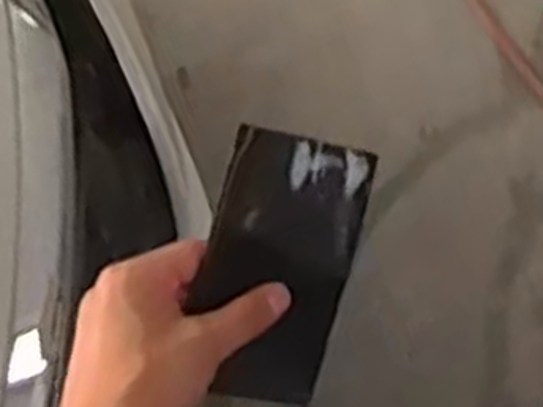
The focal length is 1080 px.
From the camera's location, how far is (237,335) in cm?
52.8

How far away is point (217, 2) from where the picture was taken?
1609 millimetres

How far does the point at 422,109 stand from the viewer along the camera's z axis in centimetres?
153.4

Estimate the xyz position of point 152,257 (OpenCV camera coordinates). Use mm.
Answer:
(-54, 25, 534)

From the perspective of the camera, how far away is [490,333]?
4.781 ft

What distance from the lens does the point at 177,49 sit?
159.6 cm

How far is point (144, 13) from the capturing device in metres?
1.607

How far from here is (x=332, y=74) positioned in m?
1.541

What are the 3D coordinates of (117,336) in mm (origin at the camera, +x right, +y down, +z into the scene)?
(-67, 59, 516)

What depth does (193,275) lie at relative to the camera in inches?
21.35

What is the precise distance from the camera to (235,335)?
527mm
